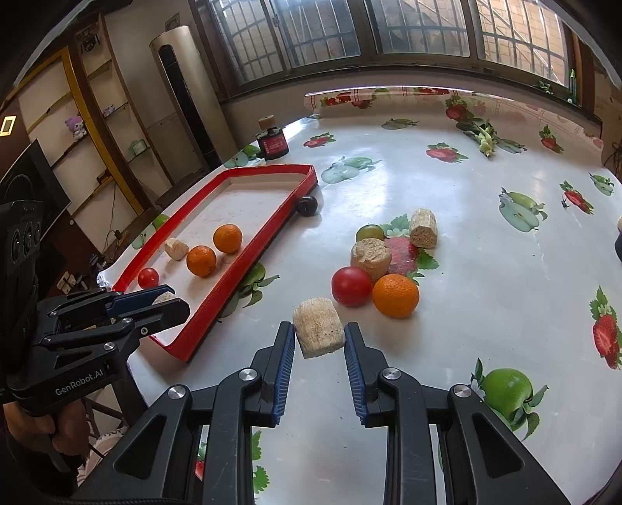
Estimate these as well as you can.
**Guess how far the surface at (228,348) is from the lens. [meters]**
0.196 meters

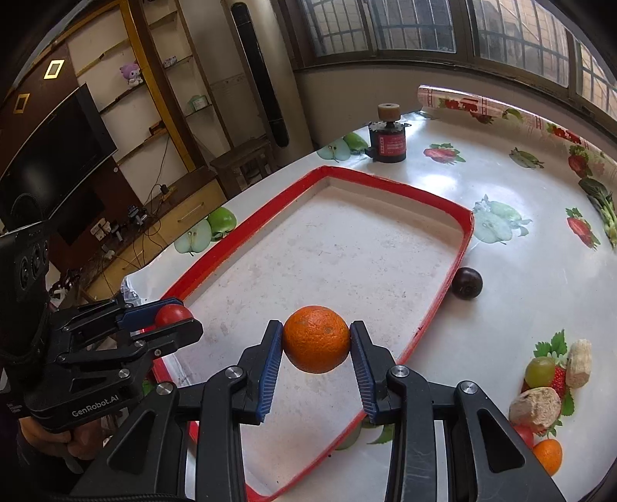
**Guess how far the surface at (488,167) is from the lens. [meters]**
0.284 meters

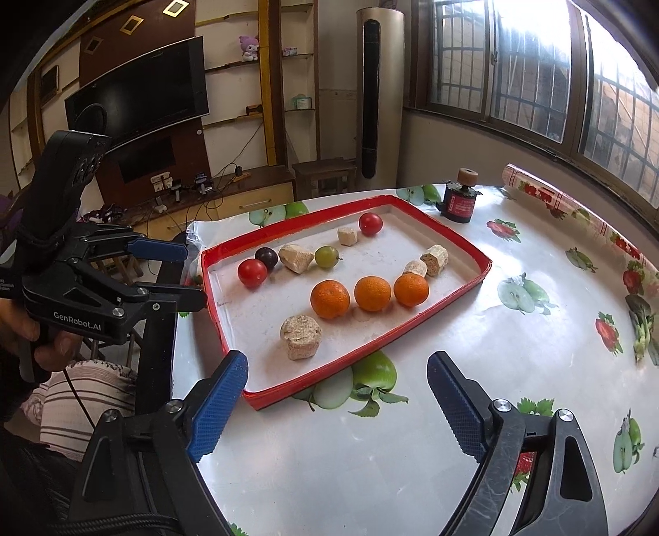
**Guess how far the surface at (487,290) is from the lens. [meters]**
0.272 meters

